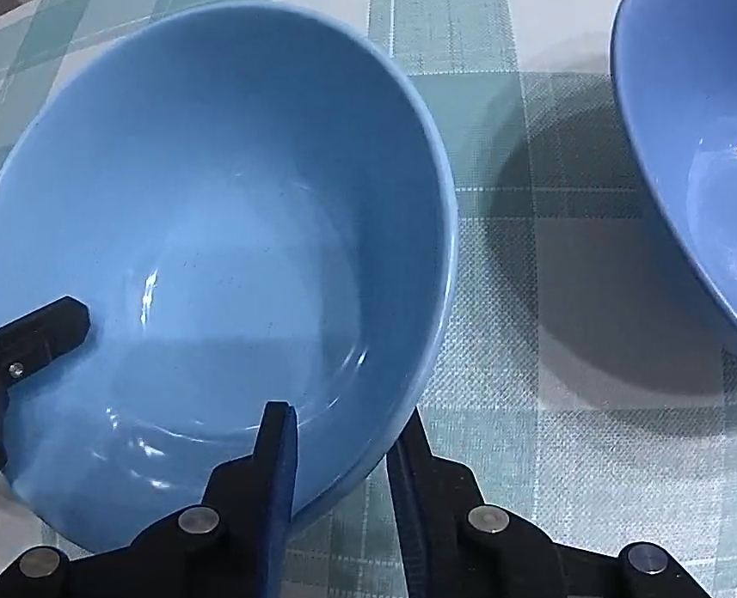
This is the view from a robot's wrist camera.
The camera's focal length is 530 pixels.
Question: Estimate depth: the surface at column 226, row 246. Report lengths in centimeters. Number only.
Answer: 19.2

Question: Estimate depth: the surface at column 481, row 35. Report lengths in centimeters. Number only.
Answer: 23.2

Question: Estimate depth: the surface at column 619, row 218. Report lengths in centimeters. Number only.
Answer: 19.4

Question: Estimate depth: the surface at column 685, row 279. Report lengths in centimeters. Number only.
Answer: 12.3

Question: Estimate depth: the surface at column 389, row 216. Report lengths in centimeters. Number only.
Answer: 15.5

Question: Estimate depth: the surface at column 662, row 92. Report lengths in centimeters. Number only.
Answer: 14.7

